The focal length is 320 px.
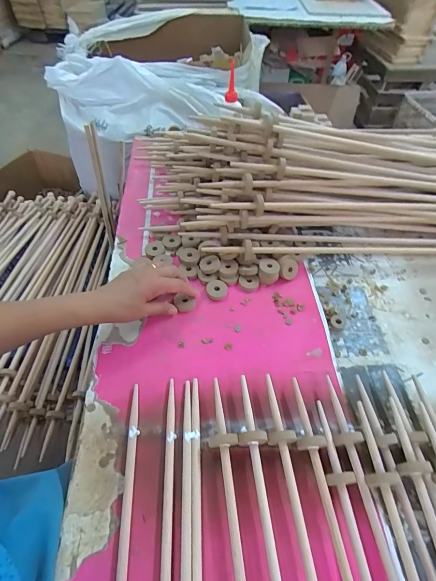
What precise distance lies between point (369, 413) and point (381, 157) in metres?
0.452

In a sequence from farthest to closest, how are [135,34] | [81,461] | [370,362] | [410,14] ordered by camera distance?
[410,14]
[135,34]
[370,362]
[81,461]

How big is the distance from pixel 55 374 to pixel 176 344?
0.356 metres

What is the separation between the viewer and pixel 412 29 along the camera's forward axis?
1.658 metres

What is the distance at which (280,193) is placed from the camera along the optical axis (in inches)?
21.86

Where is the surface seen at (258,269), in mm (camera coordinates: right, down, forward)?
(69, -36, 546)

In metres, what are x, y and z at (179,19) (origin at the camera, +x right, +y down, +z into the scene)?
(-0.116, -0.809, 0.951)

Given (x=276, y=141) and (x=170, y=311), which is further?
(x=276, y=141)

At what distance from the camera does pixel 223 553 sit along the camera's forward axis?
0.332m

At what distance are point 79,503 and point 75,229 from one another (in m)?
0.777

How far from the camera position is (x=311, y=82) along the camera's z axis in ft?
6.014

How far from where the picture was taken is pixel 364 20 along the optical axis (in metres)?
1.318

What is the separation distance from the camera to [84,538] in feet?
1.097

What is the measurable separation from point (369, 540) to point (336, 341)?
0.242 m

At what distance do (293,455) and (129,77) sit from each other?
3.013 feet

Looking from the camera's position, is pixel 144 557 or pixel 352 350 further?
pixel 352 350

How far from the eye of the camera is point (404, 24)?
5.251ft

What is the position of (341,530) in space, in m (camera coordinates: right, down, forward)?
(0.137, 0.265, 0.352)

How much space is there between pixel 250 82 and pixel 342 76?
4.656ft

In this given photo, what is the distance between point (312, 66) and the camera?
1798mm

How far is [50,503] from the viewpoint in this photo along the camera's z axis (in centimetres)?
34.1

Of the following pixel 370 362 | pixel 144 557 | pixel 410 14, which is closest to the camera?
pixel 144 557

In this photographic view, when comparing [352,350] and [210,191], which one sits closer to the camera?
[352,350]
